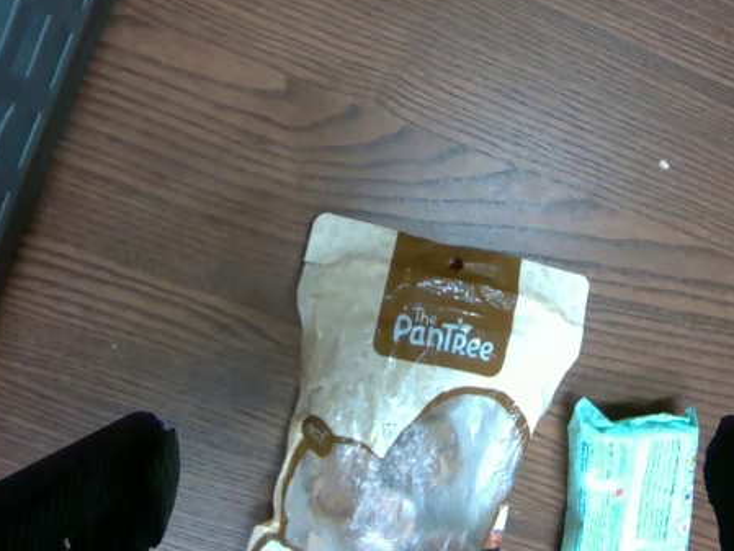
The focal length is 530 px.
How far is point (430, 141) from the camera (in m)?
0.293
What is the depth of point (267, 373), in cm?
29.0
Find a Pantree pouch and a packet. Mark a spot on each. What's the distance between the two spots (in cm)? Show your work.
Pantree pouch: at (443, 324), depth ~ 27.0 cm
Packet: at (631, 455), depth ~ 28.9 cm
Difference in the image plane ~ 12.8 cm
Depth difference = 28.9 - 27.0 = 1.9 cm
Distance = sqrt(difference in the image plane**2 + depth difference**2) = sqrt(12.8**2 + 1.9**2) = 12.9 cm
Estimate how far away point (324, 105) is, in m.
0.284
